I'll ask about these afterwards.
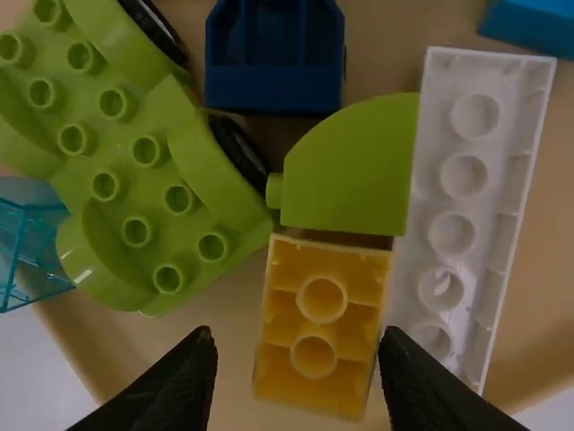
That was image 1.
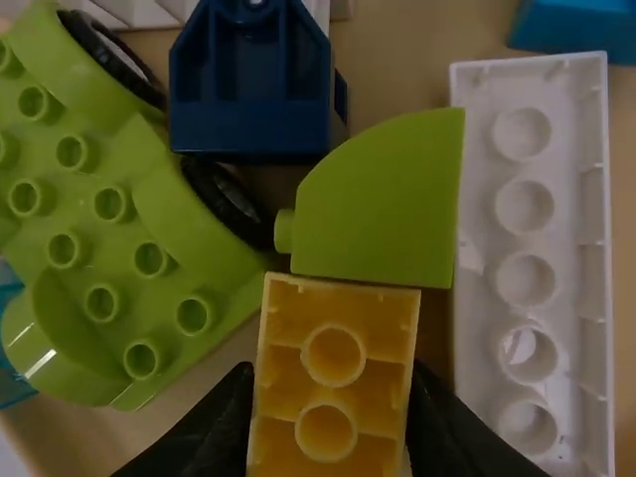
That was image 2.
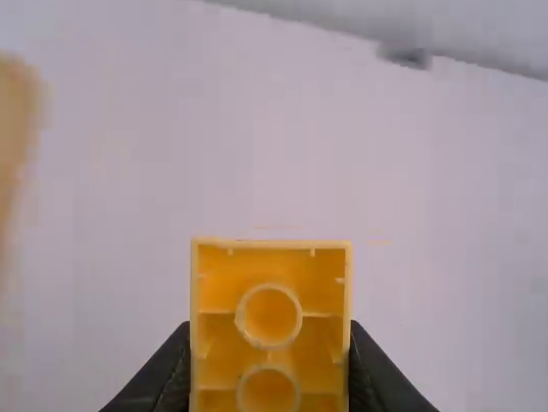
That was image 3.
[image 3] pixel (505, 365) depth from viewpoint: 32.8 cm
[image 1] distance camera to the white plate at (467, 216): 9.8 cm
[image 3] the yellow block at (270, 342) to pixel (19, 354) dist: 21.6 cm
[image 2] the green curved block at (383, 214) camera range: 7.0 cm
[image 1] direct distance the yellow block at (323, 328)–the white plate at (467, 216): 5.2 cm
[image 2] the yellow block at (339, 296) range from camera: 7.7 cm
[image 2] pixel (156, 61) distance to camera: 11.4 cm
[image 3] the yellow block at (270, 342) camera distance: 7.5 cm
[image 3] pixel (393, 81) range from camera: 44.1 cm
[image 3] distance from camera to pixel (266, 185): 32.8 cm
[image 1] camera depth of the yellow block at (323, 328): 8.1 cm
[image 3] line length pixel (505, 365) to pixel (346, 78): 30.0 cm
